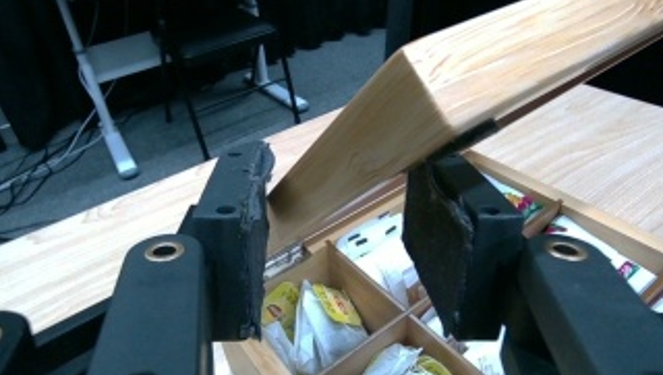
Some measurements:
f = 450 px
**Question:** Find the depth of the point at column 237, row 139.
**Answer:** 1.86 meters.

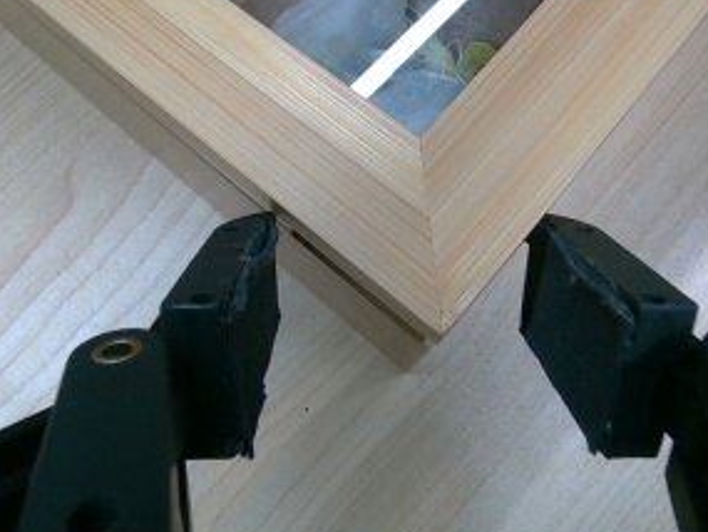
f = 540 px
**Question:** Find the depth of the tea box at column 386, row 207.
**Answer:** 0.10 meters.

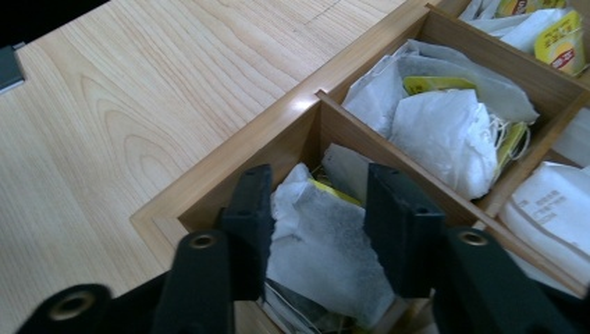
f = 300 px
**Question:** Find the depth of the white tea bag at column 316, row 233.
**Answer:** 0.11 meters.

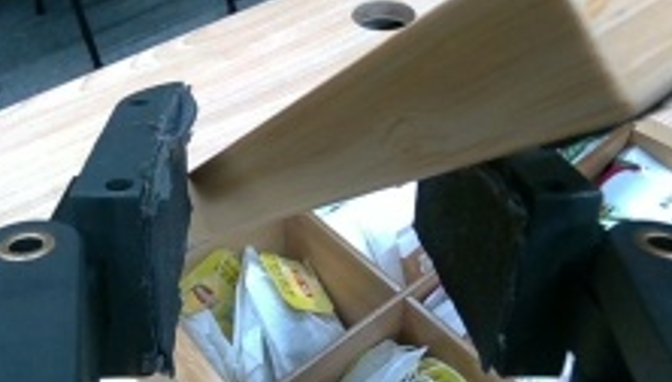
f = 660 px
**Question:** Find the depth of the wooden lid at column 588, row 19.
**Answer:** 0.05 meters.

